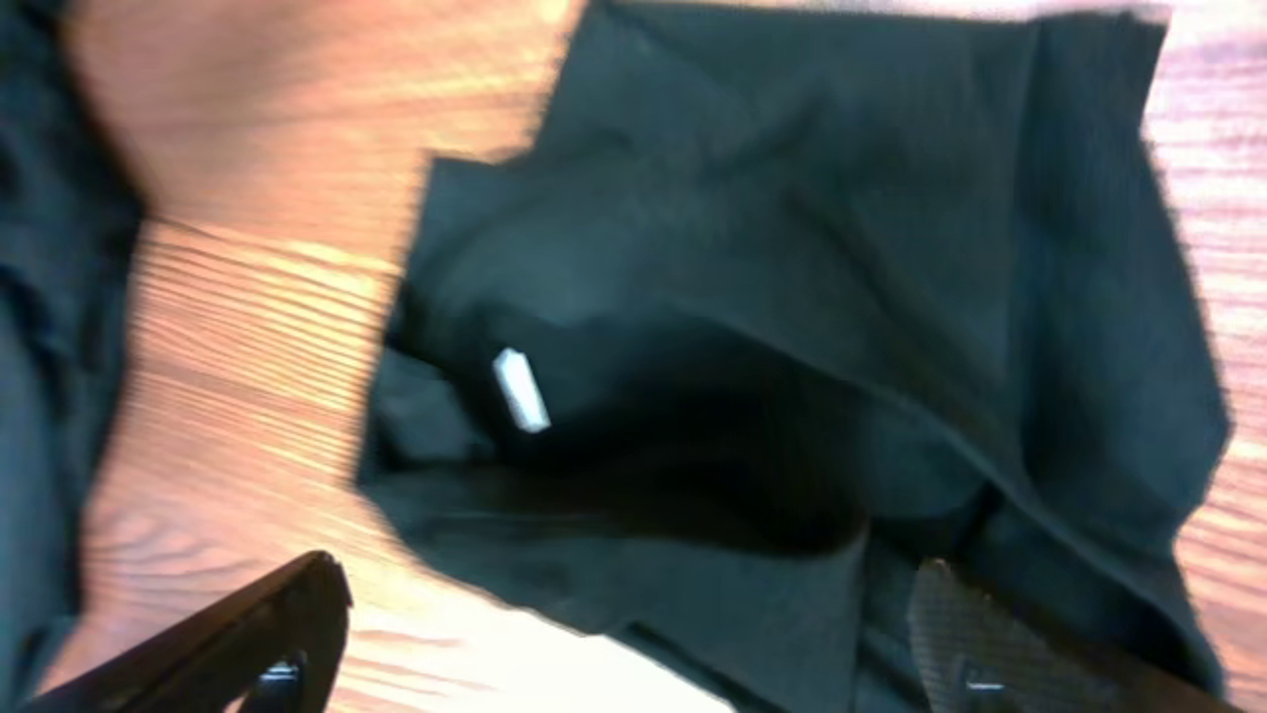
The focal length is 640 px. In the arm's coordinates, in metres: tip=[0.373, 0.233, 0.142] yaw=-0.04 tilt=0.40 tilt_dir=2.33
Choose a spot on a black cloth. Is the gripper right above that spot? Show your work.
Black cloth: pixel (68, 199)
Spot straight below the gripper: (742, 395)
Gap right in the image ≈ -0.316 m
Gap up in the image ≈ 0.073 m
Image right, in the arm's axes = (cos(yaw), sin(yaw)) = (cos(-0.04), sin(-0.04)) = (0.999, -0.040)
Image up, in the arm's axes = (-sin(yaw), cos(yaw)) = (0.040, 0.999)
Move = gap right × image right + gap up × image up = -0.316 × (0.999, -0.040) + 0.073 × (0.040, 0.999) = (-0.313, 0.086) m
Goal = tip + move = (0.373, 0.233) + (-0.313, 0.086) = (0.060, 0.319) m
Length of the move = √((-0.313)² + 0.086²) = 0.325 m
Lined up (within 0.02 m)? 0.325 ≥ 0.02, so no
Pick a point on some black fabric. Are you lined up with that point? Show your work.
Black fabric: pixel (816, 256)
Spot straight below the gripper: (742, 395)
Gap right in the image ≈ 0.022 m
Gap up in the image ≈ 0.049 m
Image right, in the arm's axes = (cos(yaw), sin(yaw)) = (cos(-0.04), sin(-0.04)) = (0.999, -0.040)
Image up, in the arm's axes = (-sin(yaw), cos(yaw)) = (0.040, 0.999)
Move = gap right × image right + gap up × image up = 0.022 × (0.999, -0.040) + 0.049 × (0.040, 0.999) = (0.024, 0.048) m
Goal = tip + move = (0.373, 0.233) + (0.024, 0.048) = (0.397, 0.281) m
Length of the move = √(0.024² + 0.048²) = 0.054 m
Lined up (within 0.02 m)? 0.054 ≥ 0.02, so no
